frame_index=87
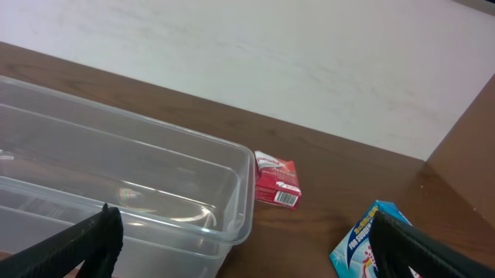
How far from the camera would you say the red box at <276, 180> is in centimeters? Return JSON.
{"result_cm": 36}
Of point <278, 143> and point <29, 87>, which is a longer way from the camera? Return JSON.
{"result": "point <278, 143>"}
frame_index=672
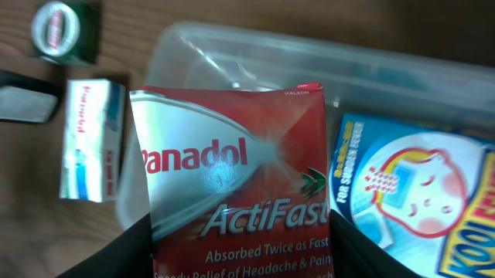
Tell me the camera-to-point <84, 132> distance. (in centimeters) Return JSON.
{"result_cm": 24}
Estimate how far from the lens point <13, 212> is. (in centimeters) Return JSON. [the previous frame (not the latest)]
{"result_cm": 19}
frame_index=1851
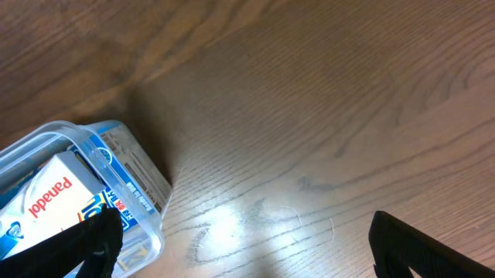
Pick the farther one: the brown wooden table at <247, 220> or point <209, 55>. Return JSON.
{"result": "brown wooden table at <247, 220>"}
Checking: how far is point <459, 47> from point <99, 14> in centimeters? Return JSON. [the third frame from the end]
{"result_cm": 77}
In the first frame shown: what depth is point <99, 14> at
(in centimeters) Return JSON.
{"result_cm": 53}
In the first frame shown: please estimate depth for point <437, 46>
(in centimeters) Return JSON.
{"result_cm": 54}
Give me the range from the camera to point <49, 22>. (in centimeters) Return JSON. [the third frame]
{"result_cm": 25}
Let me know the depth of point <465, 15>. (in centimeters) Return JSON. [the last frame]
{"result_cm": 27}
